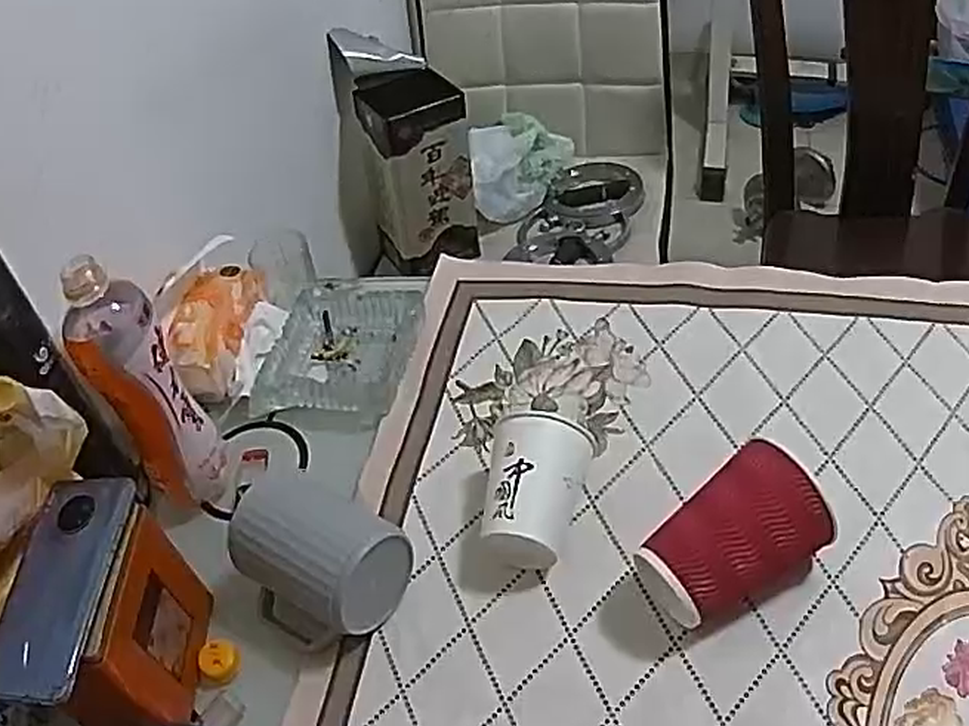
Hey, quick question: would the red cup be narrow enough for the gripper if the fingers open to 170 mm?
yes
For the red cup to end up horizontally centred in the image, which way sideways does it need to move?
left
